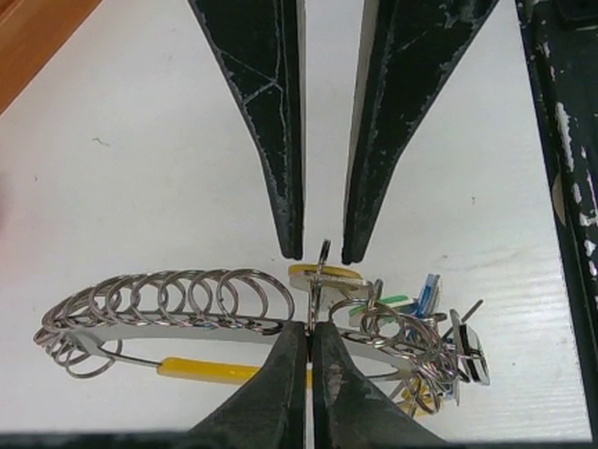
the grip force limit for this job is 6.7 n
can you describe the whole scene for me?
a tangle of metal rings and spiral wire with some yellow, green and blue bits lies on a white surface. two dark, scuffed pointed fingers reach down from the top, and another dark pointed tip comes up from the bottom to meet the metal pieces. there's an orange-brown edge in the top left corner and a worn black edge with chipped paint on the right.
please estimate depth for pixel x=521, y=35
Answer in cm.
35.8 cm
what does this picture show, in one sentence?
it shows dark pointed gripper fingers around a bunch of metal rings, coiled wire and small colourful pieces on a white surface.
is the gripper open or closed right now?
partly open at the top fingers
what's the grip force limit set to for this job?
the grip force limit is 6.7 n.
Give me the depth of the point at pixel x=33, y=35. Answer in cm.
43.8 cm
